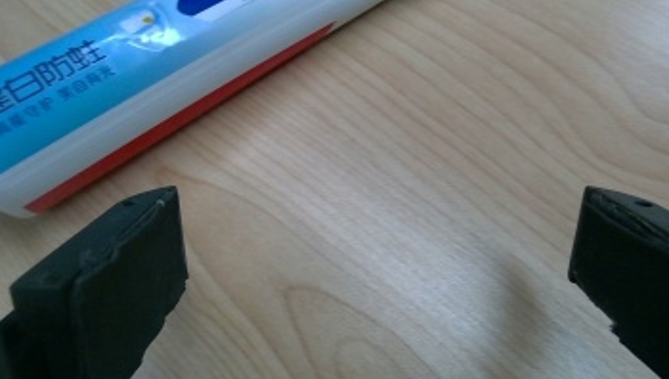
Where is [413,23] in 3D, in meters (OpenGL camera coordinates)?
(0.030, 0.063, -0.157)

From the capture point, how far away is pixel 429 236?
4.79 inches

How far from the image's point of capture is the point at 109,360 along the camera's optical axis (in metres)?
0.064

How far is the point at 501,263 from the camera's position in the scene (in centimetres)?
11.8

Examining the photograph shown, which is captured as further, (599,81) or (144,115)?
(599,81)

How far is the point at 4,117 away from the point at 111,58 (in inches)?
1.14

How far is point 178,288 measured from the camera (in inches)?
3.48

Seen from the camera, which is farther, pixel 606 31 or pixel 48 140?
pixel 606 31

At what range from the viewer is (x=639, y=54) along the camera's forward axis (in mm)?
147

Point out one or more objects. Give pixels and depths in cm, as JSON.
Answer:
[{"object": "toothpaste tube", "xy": [172, 54], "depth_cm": 11.7}]

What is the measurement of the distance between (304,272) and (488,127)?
0.076m

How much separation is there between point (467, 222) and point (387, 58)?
2.63 inches

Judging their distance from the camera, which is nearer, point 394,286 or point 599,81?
point 394,286

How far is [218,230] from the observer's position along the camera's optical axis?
12.5 centimetres

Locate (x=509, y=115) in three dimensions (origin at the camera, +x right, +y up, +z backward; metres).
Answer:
(0.059, 0.025, -0.138)

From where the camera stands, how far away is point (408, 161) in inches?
5.20

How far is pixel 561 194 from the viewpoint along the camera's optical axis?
0.126 m

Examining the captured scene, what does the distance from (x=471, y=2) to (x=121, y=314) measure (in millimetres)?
159
